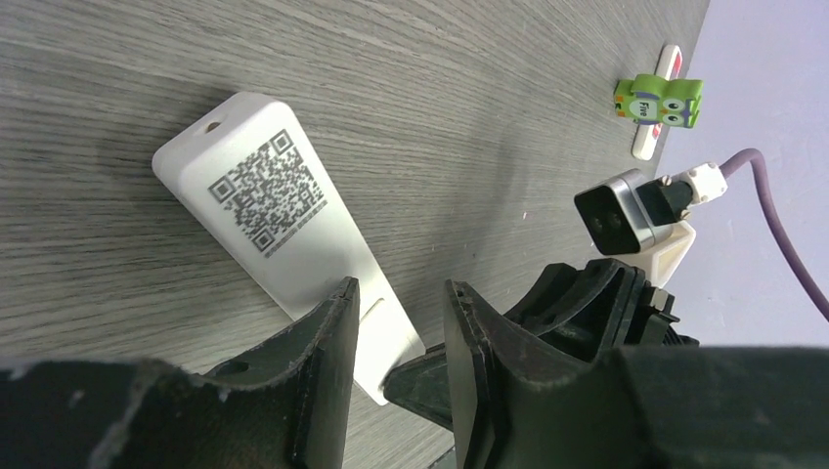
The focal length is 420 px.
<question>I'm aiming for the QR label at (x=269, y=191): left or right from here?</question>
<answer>left</answer>
